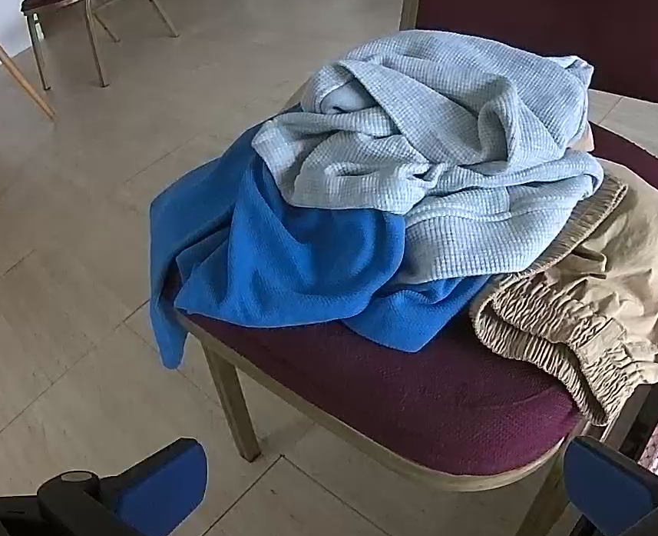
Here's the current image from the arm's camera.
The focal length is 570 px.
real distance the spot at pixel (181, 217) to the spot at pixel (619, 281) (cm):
33
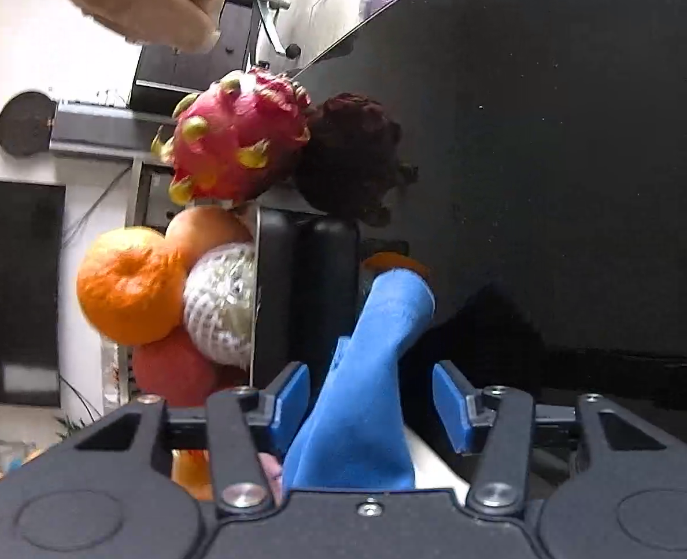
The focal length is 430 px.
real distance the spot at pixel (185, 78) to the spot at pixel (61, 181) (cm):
86
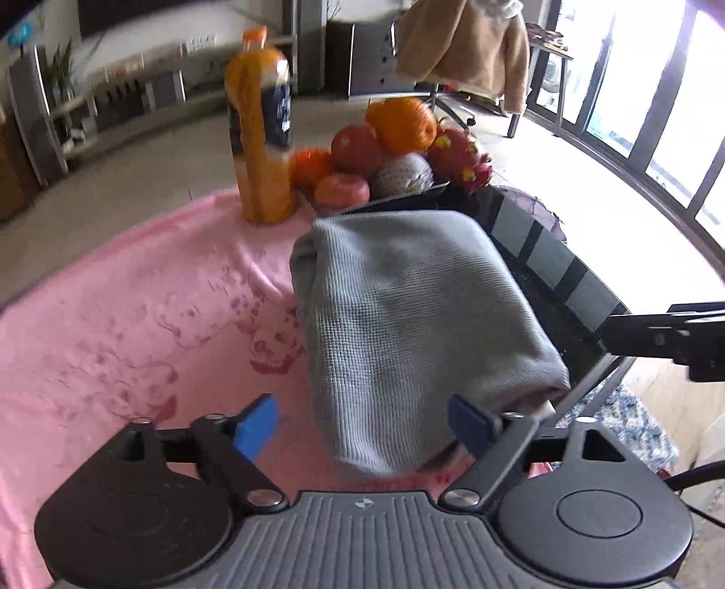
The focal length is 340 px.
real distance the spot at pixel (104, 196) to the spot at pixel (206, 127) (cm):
76
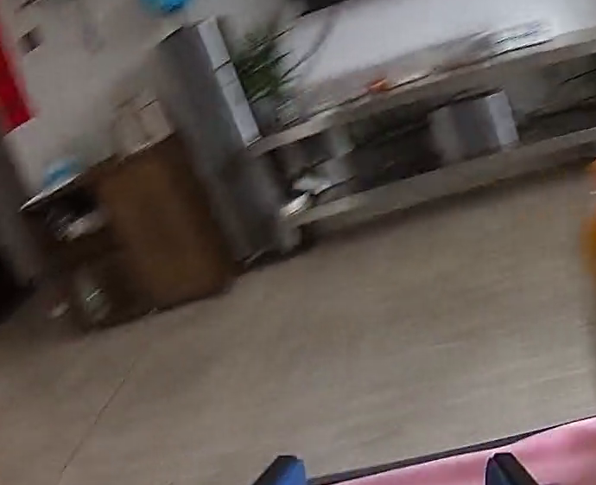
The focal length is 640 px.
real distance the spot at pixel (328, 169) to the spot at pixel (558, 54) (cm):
95
